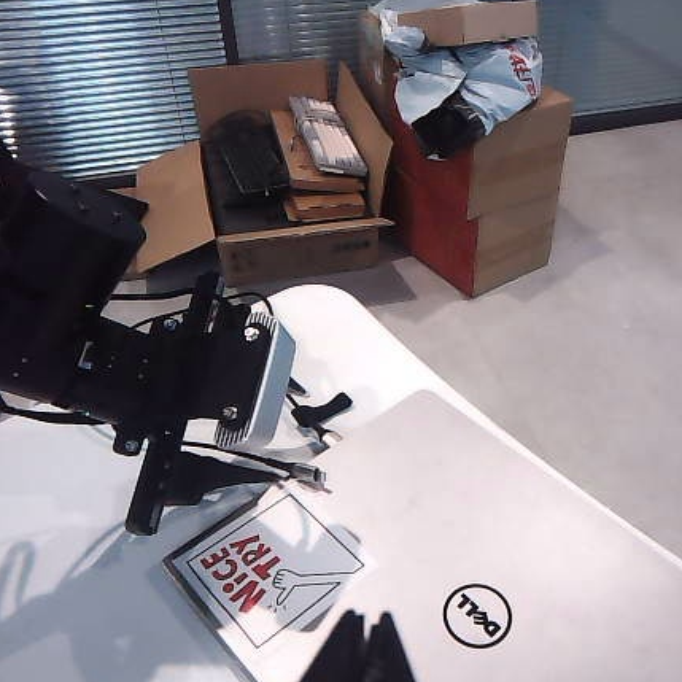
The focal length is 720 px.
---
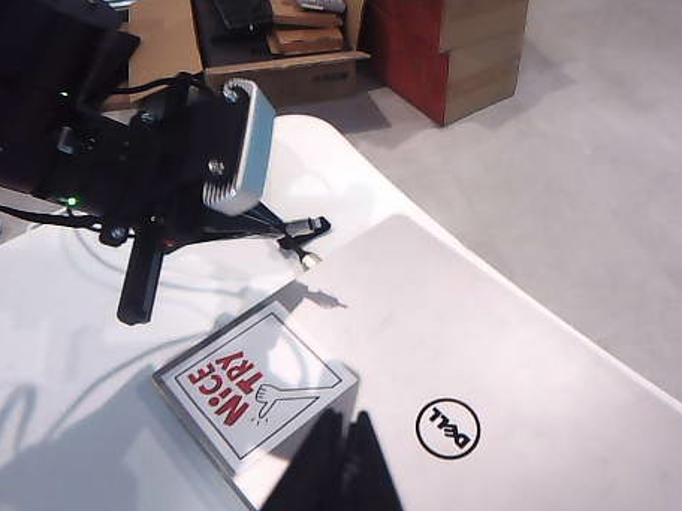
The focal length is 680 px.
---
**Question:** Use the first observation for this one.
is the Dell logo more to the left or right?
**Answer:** Right

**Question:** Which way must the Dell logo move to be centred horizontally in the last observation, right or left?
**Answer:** Left

